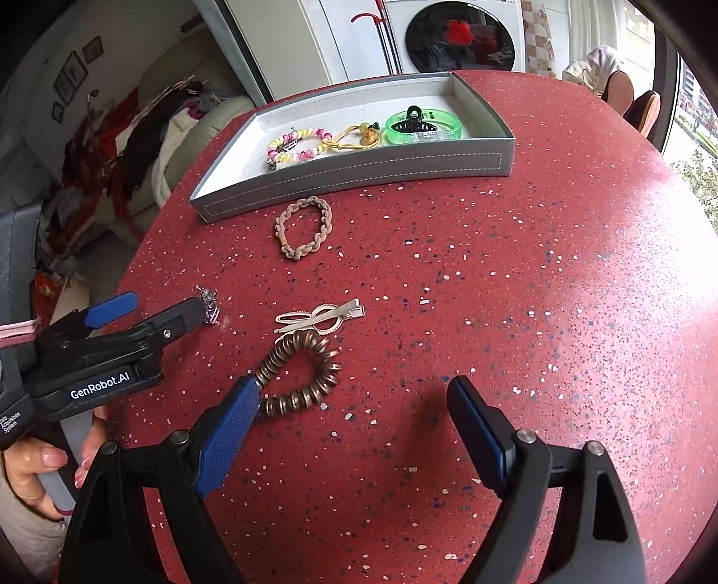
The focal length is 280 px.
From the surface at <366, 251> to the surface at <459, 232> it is 6.2 cm.
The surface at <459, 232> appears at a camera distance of 16.4 cm.
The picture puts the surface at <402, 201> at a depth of 19.0 cm.
